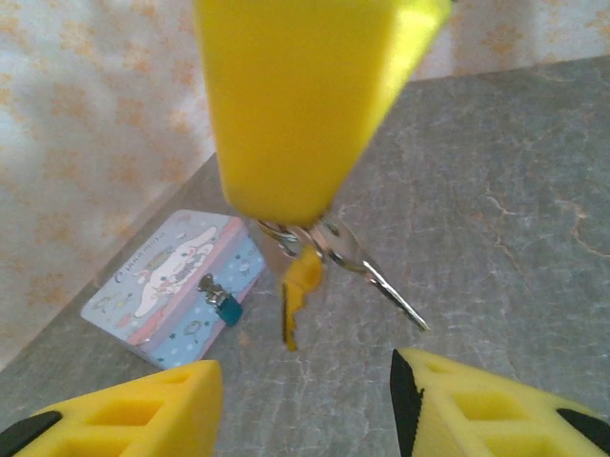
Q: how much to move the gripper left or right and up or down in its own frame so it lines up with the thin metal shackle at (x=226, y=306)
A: 8.7 cm to the left; 18.3 cm down
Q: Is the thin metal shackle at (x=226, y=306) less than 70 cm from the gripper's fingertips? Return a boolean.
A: True
